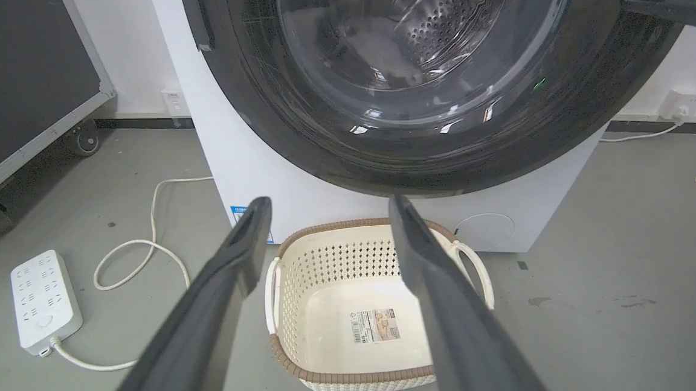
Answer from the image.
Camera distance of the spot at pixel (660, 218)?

~72.0 centimetres

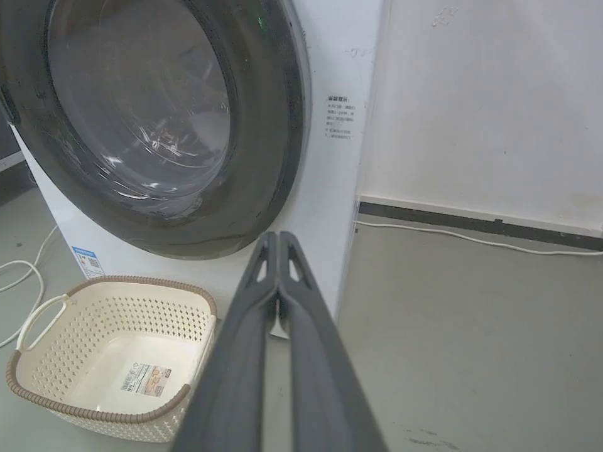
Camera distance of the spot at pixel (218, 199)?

~40.3 centimetres

